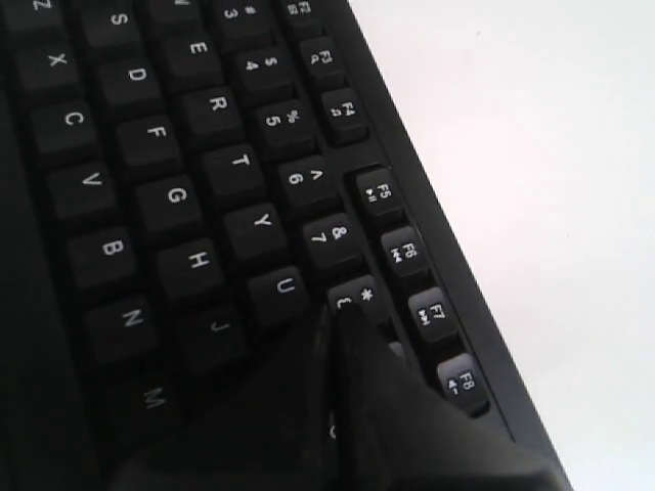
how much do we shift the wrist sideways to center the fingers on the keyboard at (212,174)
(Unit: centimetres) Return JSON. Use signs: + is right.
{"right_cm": -3.3}
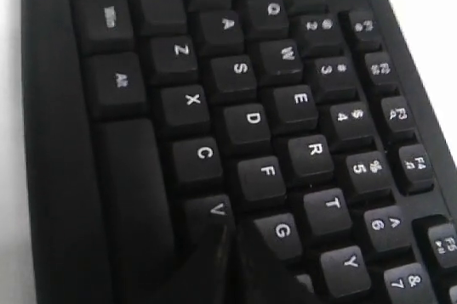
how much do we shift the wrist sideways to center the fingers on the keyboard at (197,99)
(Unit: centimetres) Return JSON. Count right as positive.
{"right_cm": -1.1}
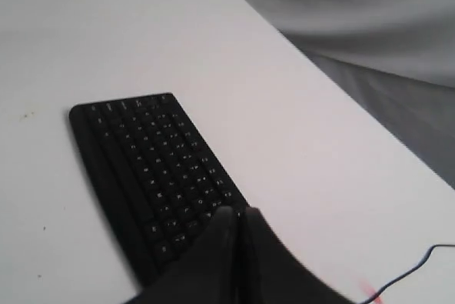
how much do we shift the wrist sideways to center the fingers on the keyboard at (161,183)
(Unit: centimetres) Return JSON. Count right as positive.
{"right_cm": -7.9}
